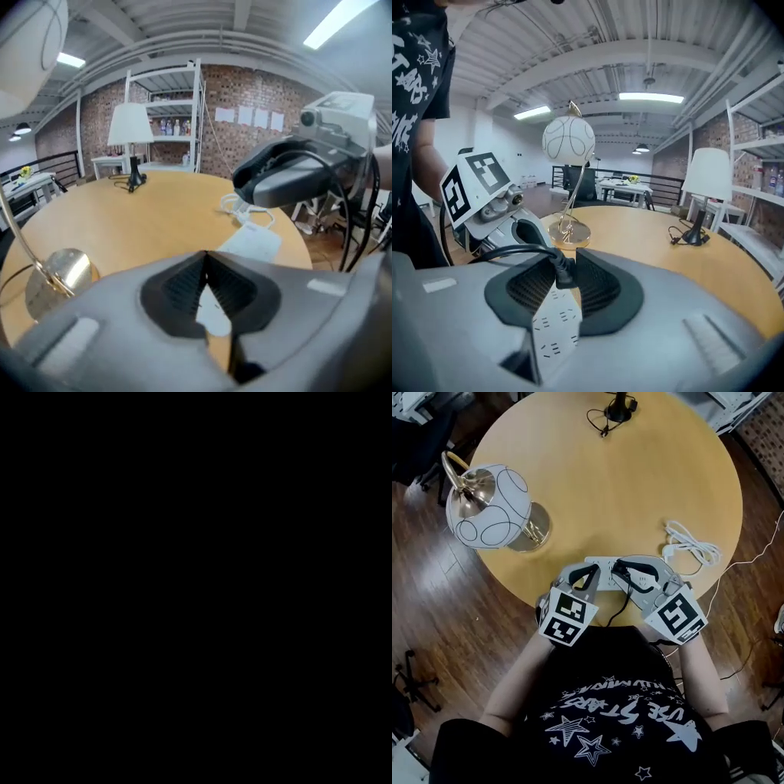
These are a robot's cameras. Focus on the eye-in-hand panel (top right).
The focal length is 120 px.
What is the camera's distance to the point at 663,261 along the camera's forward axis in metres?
0.30

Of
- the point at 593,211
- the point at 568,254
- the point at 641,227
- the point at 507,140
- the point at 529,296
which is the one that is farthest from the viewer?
the point at 507,140

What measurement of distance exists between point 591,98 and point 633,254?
354.8 centimetres

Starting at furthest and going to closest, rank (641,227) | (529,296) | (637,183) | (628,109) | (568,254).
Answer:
1. (628,109)
2. (637,183)
3. (641,227)
4. (568,254)
5. (529,296)

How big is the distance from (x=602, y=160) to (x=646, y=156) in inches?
82.39

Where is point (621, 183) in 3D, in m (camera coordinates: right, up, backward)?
(0.532, 0.198, -1.833)

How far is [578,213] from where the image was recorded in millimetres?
601

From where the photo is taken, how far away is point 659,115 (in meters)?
2.85

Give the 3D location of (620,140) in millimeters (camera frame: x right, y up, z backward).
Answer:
(1506, 2451, -4866)

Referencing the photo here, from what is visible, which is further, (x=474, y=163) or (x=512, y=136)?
(x=512, y=136)

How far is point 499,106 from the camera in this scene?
7.780 ft

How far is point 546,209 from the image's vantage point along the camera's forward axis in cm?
264.0

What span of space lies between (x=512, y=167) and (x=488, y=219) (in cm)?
440.4

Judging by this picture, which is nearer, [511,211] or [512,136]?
[511,211]

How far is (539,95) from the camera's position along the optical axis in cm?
223.6

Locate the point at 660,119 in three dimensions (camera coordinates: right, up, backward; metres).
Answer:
(2.290, 2.266, -2.938)

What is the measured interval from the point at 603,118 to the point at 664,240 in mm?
3836

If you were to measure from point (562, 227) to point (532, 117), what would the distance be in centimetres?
456.8

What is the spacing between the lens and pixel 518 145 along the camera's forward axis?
11.630ft

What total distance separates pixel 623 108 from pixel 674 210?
9.225ft

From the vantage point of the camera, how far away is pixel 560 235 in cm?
34.2

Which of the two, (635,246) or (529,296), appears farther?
(635,246)

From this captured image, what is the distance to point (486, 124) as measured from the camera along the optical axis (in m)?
2.15
